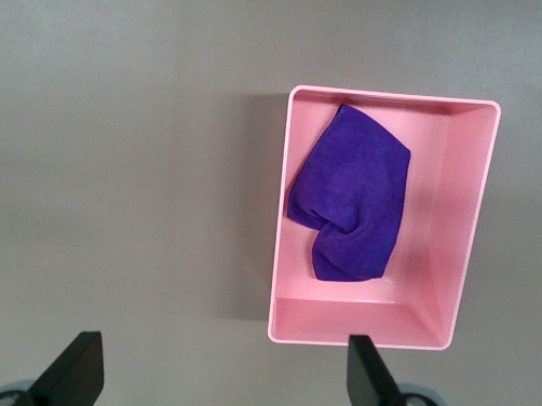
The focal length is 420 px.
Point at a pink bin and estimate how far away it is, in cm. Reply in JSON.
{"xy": [462, 238], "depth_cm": 52.7}
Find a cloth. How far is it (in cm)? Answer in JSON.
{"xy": [349, 195], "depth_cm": 56.2}
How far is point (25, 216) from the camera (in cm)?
58.8
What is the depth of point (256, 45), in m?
0.539
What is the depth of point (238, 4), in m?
0.526
